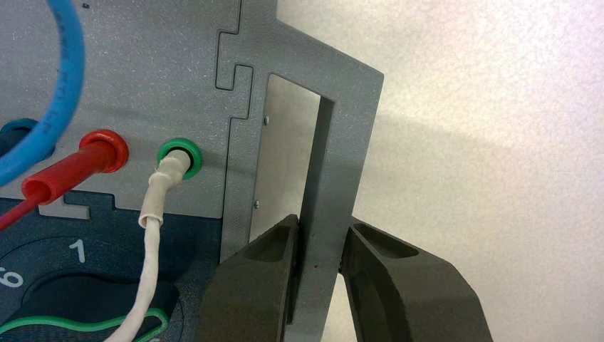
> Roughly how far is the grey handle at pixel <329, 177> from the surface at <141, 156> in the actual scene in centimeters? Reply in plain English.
Measured point to point, the grey handle at pixel <329, 177> and the surface at <141, 156> are 6.3 centimeters apart.
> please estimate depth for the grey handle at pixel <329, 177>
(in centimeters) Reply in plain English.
The distance from the camera to the grey handle at pixel <329, 177> is 10.6 centimeters.
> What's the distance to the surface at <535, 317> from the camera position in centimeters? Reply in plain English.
Judging by eye, the surface at <535, 317> is 26.7 centimeters from the camera.
